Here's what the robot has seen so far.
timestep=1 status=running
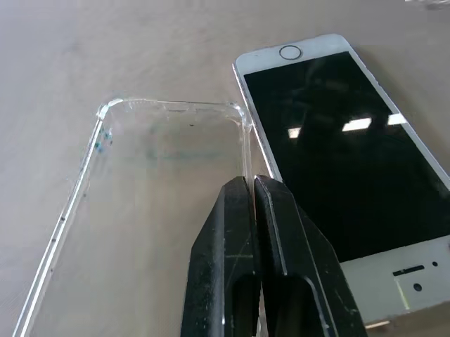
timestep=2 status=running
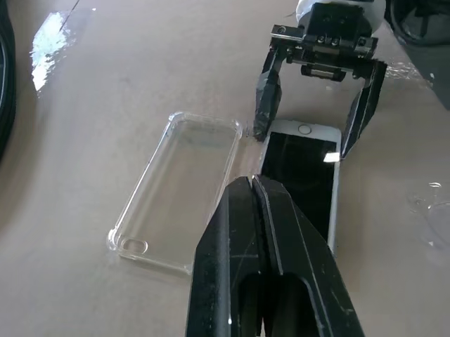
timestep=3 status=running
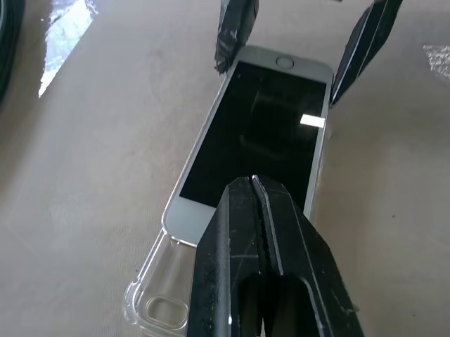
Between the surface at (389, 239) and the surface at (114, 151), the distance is 13.1 centimeters.
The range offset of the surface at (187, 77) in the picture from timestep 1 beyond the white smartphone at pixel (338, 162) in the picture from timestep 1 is 3.5 centimeters.
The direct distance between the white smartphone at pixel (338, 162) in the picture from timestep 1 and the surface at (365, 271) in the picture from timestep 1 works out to 3.9 centimeters.
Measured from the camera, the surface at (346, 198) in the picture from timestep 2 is 18.7 centimeters away.
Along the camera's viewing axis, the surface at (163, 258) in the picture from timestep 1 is 9.3 centimeters out.
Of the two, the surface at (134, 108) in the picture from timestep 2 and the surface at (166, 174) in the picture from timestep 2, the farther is the surface at (134, 108) in the picture from timestep 2.
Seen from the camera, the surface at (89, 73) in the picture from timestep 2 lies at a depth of 28.2 centimeters.
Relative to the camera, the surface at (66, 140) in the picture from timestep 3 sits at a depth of 14.8 centimeters.
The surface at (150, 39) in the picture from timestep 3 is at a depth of 20.4 centimeters.
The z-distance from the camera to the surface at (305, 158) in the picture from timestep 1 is 10.6 centimeters.
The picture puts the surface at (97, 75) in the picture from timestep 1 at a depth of 14.7 centimeters.
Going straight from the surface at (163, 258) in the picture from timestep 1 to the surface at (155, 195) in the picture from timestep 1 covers 2.6 centimeters.
